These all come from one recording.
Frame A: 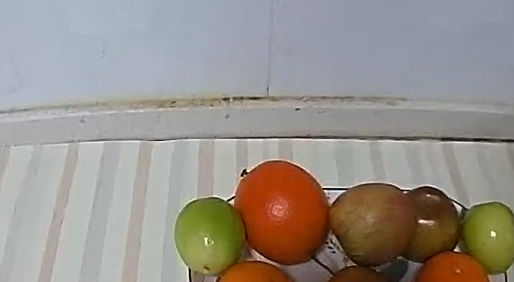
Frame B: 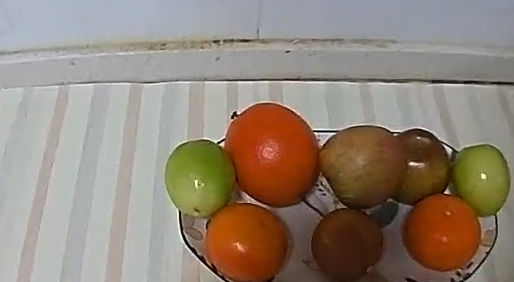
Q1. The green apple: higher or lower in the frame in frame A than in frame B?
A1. lower

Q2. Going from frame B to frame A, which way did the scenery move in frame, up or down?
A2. down

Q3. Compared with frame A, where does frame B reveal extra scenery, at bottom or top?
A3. bottom

